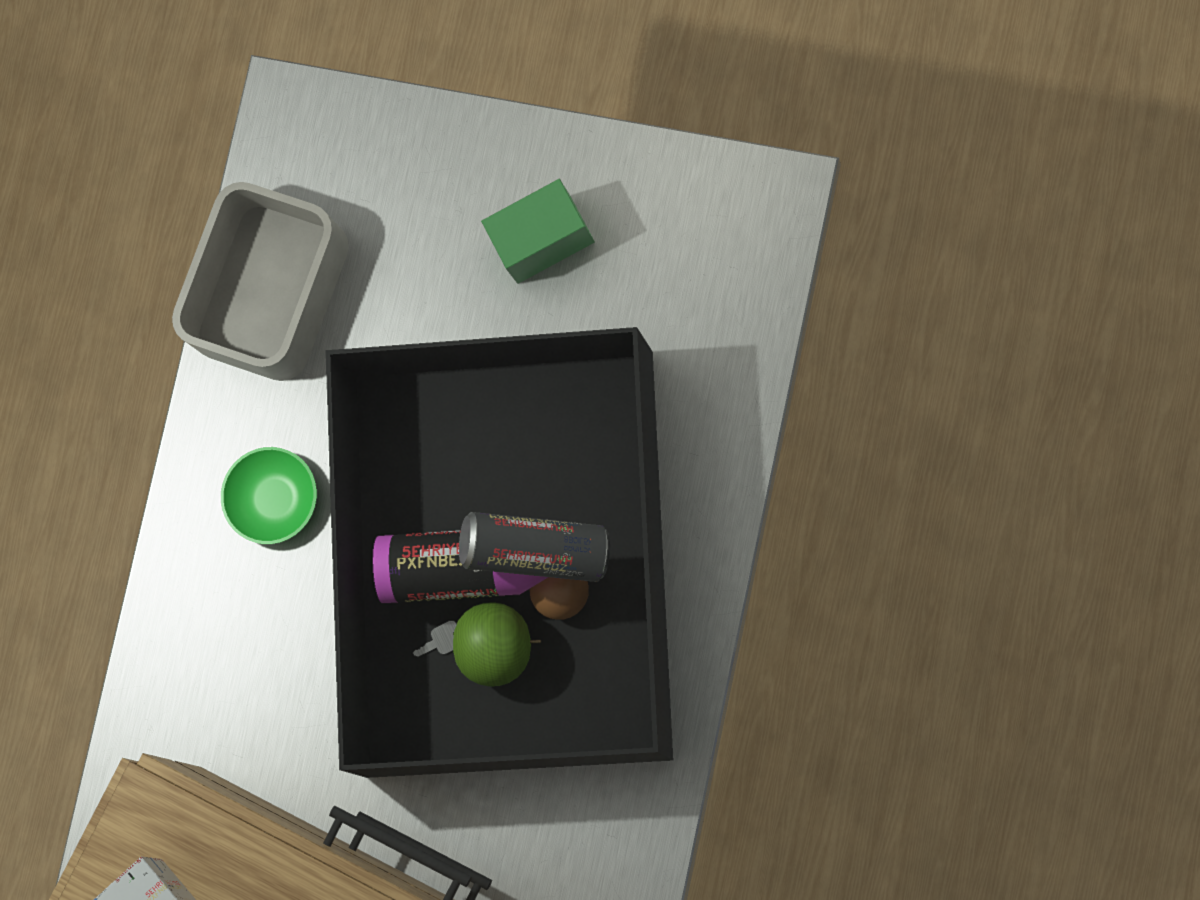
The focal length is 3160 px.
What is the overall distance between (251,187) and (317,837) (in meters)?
0.64

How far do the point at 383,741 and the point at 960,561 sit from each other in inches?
42.06

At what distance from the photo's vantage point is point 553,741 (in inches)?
119.57

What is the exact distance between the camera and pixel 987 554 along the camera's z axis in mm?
3889

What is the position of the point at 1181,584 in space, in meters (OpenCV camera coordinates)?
(0.709, 0.164, 3.850)

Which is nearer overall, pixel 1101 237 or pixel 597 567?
pixel 597 567

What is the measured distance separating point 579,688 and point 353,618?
228 millimetres

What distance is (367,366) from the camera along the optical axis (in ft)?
10.09

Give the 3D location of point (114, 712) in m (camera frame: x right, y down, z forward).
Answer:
(-0.478, 0.258, 3.106)

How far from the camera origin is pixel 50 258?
412.2 centimetres

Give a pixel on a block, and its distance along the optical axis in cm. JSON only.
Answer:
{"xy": [537, 231], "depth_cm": 305.2}

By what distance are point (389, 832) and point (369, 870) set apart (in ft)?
0.46

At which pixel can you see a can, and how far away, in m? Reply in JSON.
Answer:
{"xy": [534, 547], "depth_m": 2.914}

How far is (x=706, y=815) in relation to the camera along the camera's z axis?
3886 millimetres

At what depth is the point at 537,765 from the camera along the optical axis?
3.00 metres

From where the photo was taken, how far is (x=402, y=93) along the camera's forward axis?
316.7 centimetres

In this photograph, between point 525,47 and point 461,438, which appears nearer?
point 461,438

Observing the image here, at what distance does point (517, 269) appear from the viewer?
3071 millimetres

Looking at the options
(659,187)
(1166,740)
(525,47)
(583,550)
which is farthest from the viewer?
(525,47)
